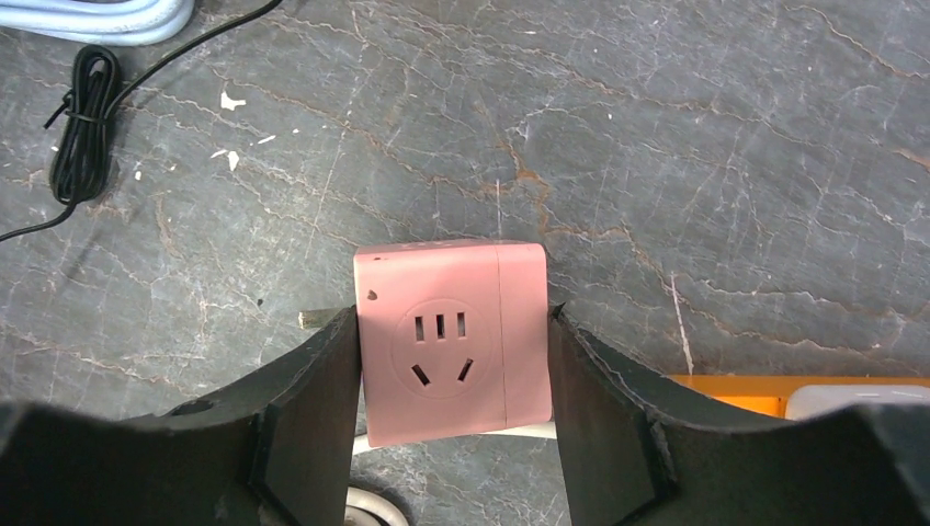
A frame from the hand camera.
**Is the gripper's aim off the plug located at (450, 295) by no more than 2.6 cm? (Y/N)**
Y

